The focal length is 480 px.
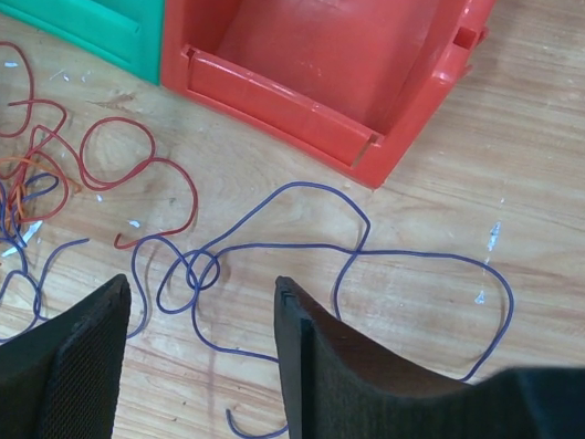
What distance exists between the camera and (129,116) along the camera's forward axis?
26.4 centimetres

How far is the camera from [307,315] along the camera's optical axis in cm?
10.8

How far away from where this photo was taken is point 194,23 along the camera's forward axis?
0.698 feet

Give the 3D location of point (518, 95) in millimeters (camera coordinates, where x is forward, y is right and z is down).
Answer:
(260, 113, -63)

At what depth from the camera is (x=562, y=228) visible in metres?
0.258

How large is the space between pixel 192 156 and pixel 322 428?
20.6 centimetres

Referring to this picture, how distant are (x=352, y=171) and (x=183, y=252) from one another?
10.3 cm

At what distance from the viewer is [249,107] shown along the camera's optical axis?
0.227 meters

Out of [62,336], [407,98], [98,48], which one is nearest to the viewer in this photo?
[62,336]

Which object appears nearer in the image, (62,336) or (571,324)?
(62,336)

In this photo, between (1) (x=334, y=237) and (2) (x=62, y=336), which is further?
(1) (x=334, y=237)

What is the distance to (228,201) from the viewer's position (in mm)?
262

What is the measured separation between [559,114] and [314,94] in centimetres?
12.2

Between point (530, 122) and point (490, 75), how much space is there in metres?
0.031

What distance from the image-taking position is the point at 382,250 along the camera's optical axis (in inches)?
10.21

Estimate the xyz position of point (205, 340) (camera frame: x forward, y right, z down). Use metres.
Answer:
(0.245, -0.046, 0.063)

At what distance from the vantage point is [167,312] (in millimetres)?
243

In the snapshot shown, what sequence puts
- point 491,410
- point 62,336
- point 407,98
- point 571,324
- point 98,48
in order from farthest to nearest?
point 571,324 > point 98,48 > point 407,98 > point 62,336 > point 491,410

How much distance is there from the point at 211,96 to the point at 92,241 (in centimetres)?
11.1

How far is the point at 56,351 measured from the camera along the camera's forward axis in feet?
0.262

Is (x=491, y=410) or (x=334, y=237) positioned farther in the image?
(x=334, y=237)

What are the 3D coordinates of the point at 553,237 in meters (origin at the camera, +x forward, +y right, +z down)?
(0.258, 0.129, 0.009)

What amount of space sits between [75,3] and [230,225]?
5.36 inches
